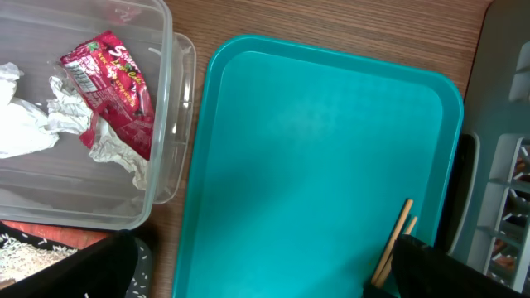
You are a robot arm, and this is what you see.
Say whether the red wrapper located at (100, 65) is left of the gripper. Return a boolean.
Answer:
True
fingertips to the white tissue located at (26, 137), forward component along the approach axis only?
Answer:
18.3 centimetres
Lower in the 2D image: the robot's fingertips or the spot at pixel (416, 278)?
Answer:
The spot at pixel (416, 278)
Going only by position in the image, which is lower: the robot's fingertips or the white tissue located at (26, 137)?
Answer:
The robot's fingertips
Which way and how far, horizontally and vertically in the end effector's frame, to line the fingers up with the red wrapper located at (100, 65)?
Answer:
Left 16.7 centimetres, up 3.0 centimetres
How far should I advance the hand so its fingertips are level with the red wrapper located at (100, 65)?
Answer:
20.9 centimetres
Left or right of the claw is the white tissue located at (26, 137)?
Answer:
Left
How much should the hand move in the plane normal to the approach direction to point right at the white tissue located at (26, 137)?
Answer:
Left 24.9 centimetres, down 3.9 centimetres
